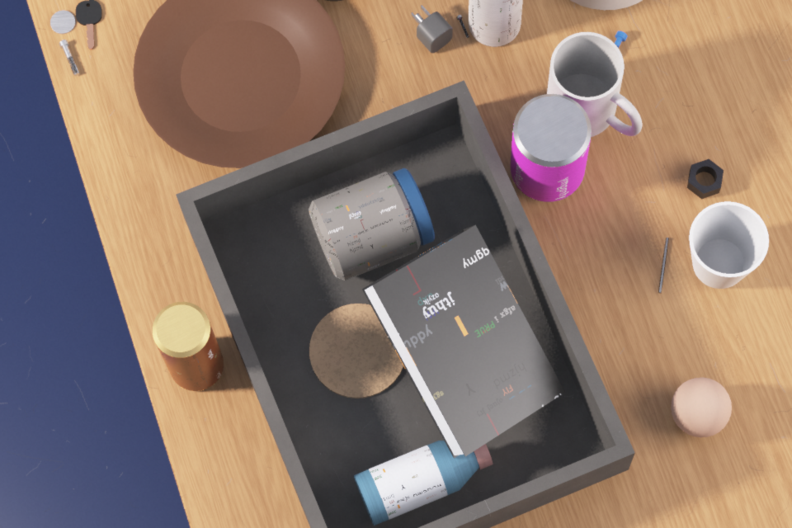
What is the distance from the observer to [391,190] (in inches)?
81.83

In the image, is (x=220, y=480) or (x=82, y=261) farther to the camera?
(x=82, y=261)

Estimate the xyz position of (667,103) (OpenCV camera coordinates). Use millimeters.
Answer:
(271, -161, 2189)

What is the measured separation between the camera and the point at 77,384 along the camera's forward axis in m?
2.96

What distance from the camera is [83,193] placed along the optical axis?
9.988ft

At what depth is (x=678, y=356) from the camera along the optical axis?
6.927 ft

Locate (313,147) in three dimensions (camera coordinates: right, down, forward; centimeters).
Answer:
(-8.0, -11.2, 210.4)

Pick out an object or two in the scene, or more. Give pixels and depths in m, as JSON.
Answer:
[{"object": "nut", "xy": [704, 168], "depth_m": 2.157}, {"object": "charger", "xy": [433, 30], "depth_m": 2.179}]

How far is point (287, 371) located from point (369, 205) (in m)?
0.18

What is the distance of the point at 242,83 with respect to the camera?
2201 mm

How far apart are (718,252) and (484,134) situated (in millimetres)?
258

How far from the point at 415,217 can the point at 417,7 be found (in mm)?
262

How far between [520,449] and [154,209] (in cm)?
43.4

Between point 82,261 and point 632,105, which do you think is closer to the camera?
point 632,105

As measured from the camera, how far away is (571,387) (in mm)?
2102

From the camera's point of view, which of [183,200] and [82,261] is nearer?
[183,200]

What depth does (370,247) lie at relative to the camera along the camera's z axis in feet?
6.81

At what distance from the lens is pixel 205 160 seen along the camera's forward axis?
7.080 feet
